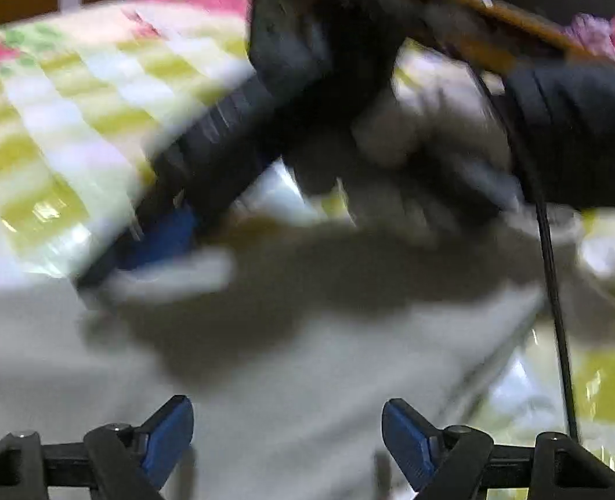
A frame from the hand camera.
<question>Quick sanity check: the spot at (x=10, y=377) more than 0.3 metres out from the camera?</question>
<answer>no</answer>
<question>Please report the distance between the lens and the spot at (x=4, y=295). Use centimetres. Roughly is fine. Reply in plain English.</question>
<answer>Along the camera's viewing axis, the spot at (x=4, y=295) is 17 centimetres out.</answer>
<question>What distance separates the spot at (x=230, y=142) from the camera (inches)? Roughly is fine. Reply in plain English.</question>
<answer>From the lens, the spot at (x=230, y=142) is about 6 inches away.</answer>
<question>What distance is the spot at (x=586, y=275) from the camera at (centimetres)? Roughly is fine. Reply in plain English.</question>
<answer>The spot at (x=586, y=275) has a depth from the camera of 29 centimetres.</answer>
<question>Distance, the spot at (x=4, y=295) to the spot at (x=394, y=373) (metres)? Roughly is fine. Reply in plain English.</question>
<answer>The 3D distance between the spot at (x=4, y=295) and the spot at (x=394, y=373) comes to 0.19 metres.</answer>
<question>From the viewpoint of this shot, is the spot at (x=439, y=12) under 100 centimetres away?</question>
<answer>no</answer>
